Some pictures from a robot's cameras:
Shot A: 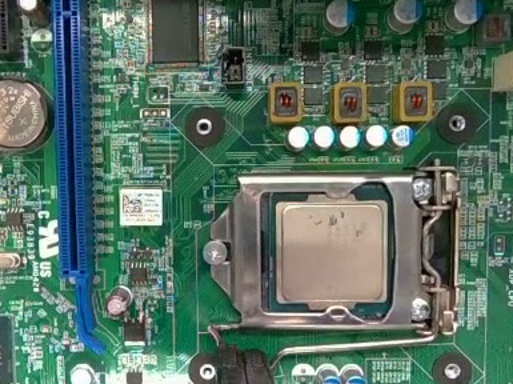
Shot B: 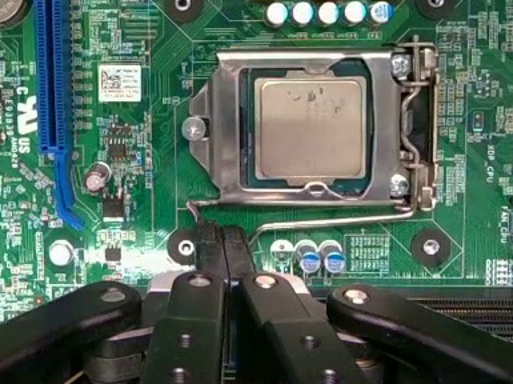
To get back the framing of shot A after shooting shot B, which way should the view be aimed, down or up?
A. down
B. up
B
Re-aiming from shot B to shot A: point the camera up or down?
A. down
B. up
B
